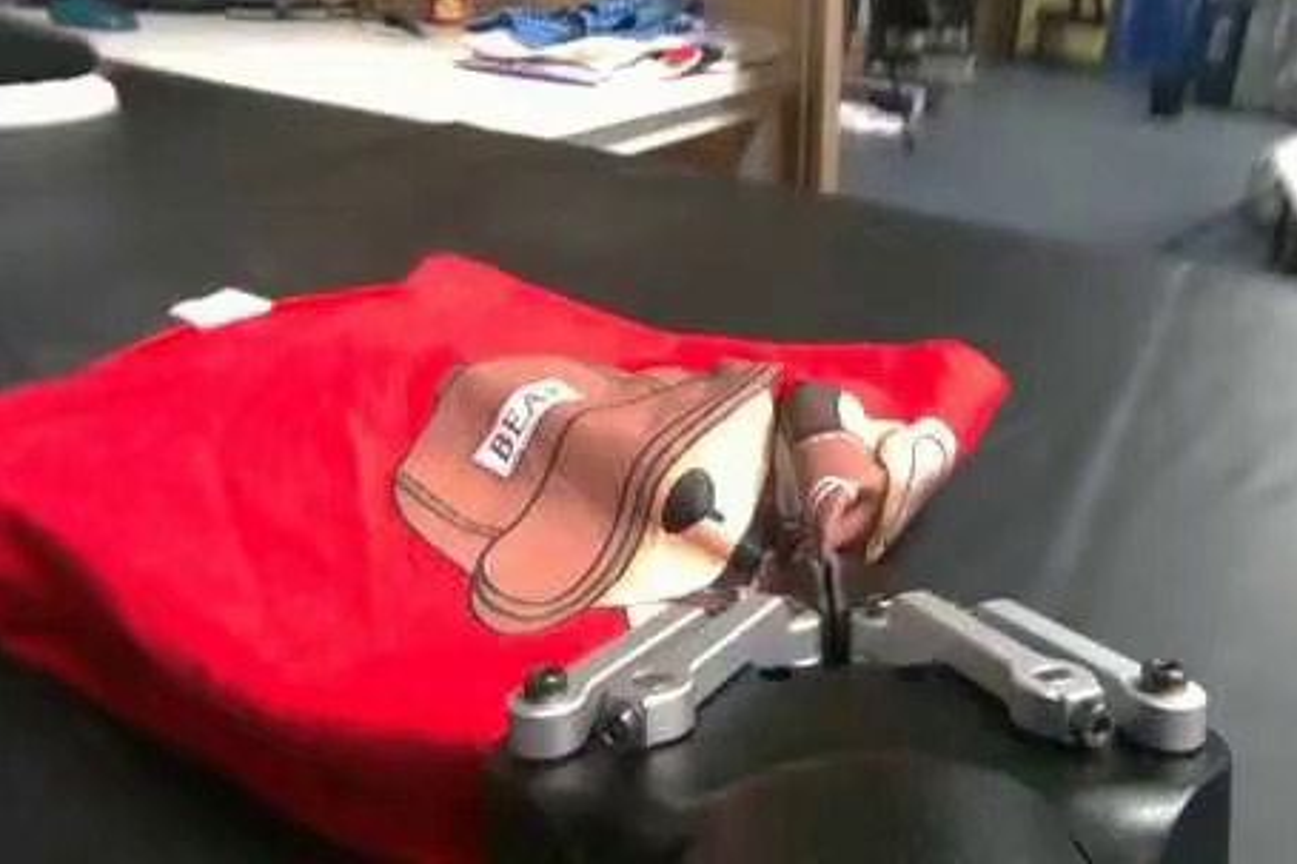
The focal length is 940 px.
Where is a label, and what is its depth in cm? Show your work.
Location: (540, 394)
Endpoints: (483, 465), (559, 380)
Span in pixels = √((559 - 483)² + (465 - 380)²) = 114 px
Real span ≈ 3.0 cm
Depth = focal length × real span / span in pixels = 940 × 3.0 / 114 = 24.7 cm
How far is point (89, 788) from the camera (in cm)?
20.6
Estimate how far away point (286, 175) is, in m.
0.650
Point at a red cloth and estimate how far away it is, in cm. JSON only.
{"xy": [149, 500], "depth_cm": 22.9}
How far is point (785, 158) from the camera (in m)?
1.259
